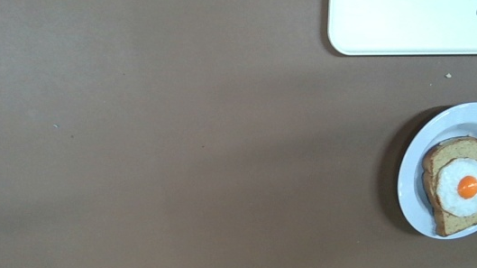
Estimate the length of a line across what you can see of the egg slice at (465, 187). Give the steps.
Physical size: about 8.9 cm
Opposite edges: (465, 158), (465, 216)
Size in the image = 216 - 158 = 58 px
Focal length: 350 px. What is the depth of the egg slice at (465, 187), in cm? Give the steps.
Depth = focal length * physical size / size in the image = 350 * 8.9 / 58 = 53.7 cm
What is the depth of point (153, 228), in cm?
50.7
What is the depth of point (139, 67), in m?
0.45
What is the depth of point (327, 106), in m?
0.50
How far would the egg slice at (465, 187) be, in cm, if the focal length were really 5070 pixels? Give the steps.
Depth = focal length * physical size / size in the image = 5070 * 8.9 / 58 = 778.0 cm
